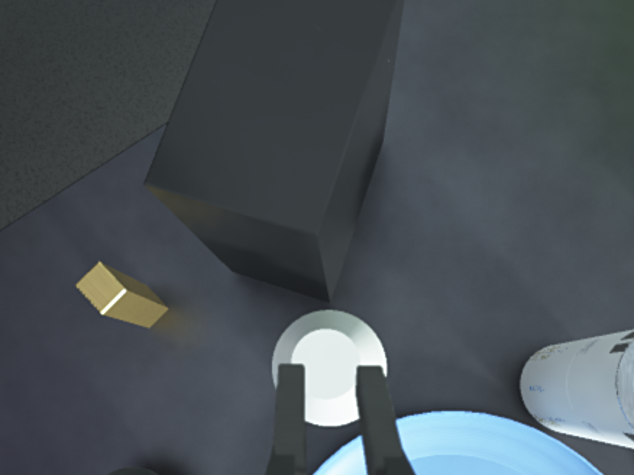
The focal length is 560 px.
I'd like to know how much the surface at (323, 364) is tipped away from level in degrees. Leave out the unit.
0
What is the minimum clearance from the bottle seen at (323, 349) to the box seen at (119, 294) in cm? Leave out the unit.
8.9
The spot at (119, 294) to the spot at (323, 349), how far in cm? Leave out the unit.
12.7
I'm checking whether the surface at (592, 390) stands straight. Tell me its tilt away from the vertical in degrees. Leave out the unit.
0
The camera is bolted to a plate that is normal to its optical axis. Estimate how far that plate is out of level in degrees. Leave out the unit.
15
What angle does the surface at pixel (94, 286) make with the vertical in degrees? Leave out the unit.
90
